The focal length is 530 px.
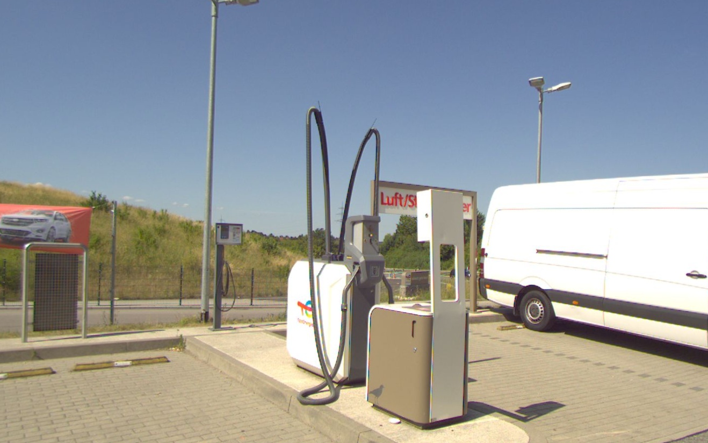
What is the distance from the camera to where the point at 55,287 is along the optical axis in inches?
256

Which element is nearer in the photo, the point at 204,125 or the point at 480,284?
the point at 204,125

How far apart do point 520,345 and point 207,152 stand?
18.1ft

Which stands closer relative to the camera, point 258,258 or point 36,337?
point 36,337

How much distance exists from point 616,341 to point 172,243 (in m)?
30.0

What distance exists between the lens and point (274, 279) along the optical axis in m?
35.5

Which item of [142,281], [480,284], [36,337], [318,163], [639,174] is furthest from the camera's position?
[142,281]

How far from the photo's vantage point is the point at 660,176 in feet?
25.4

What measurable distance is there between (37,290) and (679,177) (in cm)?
861

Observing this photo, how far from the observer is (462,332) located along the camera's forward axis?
8.69 meters

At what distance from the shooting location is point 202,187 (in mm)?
8165

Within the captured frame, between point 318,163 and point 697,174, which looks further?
point 697,174

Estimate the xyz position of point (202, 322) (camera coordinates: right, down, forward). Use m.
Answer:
(-2.25, 1.45, 7.74)

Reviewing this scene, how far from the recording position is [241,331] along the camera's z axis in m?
7.11

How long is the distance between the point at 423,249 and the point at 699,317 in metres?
5.35

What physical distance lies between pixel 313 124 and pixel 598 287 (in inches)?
221

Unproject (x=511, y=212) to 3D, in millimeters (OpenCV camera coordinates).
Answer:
(2976, -159, 10113)

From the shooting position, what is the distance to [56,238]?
786 centimetres

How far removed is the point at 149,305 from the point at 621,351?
13580 mm

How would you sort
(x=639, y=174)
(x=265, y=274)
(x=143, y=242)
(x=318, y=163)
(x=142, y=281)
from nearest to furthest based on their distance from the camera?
(x=318, y=163) → (x=639, y=174) → (x=142, y=281) → (x=143, y=242) → (x=265, y=274)

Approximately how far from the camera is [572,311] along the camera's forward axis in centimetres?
880

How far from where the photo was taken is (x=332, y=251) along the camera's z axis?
5123 mm

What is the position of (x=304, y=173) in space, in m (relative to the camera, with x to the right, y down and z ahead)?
(-0.46, -0.42, 4.92)
